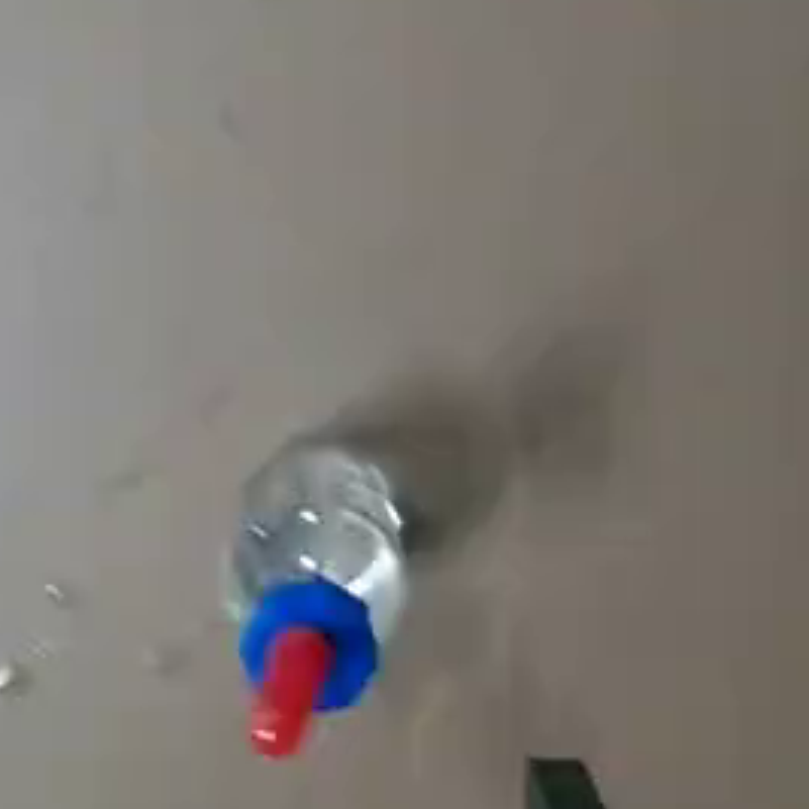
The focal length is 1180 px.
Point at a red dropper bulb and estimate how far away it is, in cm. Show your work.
Pixel: (298, 655)
Edges: (266, 755), (308, 629)
Span in the image = √((308 - 266)² + (755 - 629)²) = 133 px
Actual span ≈ 3.3 cm
Depth = focal length × actual span / span in the image = 1180 × 3.3 / 133 = 29.3 cm
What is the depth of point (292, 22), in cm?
36.8
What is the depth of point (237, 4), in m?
0.367
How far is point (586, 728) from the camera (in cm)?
42.2
